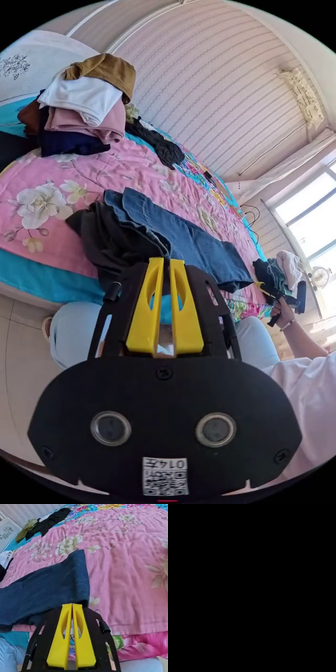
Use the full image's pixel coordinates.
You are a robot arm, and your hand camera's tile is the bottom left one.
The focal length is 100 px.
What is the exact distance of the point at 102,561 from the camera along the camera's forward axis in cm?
32.9

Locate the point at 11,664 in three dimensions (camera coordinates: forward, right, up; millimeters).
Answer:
(297, -371, -389)

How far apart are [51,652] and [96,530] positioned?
557mm

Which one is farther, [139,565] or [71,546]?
[71,546]

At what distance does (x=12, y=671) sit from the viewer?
0.27 m

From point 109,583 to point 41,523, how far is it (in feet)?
3.92

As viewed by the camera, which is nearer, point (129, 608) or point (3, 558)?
point (129, 608)

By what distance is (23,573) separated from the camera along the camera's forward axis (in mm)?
528

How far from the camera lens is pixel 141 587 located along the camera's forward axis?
0.24 m

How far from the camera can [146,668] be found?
157 millimetres

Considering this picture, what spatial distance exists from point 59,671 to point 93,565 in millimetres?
326

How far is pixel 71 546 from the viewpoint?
48.1cm

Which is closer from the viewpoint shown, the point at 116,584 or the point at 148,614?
the point at 148,614

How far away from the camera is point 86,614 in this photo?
0.10 metres

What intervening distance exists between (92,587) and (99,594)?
0.03 m

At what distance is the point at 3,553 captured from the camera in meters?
0.71

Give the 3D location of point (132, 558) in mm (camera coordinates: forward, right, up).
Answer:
(296, 158, 99)
